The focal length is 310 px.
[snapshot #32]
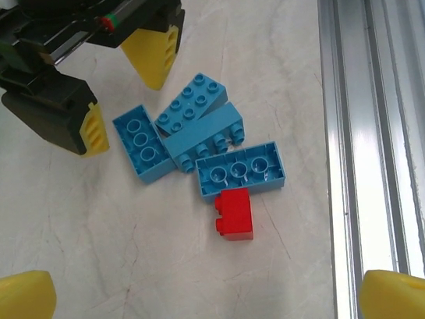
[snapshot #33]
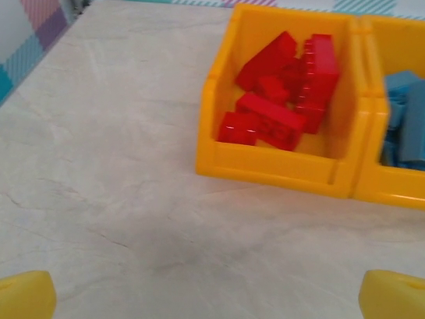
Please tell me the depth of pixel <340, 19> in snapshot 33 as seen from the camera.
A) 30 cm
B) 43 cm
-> A) 30 cm
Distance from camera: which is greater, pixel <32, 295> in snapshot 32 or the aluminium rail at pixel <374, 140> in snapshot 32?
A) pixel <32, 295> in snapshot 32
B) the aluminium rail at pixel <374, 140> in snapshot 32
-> B) the aluminium rail at pixel <374, 140> in snapshot 32
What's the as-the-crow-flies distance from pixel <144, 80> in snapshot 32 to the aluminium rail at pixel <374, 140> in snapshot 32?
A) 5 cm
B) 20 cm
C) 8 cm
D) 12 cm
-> B) 20 cm
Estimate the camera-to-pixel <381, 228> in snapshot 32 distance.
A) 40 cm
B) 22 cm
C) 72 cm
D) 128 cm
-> B) 22 cm
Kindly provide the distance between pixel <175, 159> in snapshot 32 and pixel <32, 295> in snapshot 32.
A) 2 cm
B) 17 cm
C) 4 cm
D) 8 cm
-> B) 17 cm
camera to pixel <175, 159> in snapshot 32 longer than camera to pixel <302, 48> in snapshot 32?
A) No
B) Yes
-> A) No
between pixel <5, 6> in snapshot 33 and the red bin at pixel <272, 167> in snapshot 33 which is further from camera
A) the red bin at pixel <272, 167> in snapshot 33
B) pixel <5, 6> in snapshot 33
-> B) pixel <5, 6> in snapshot 33
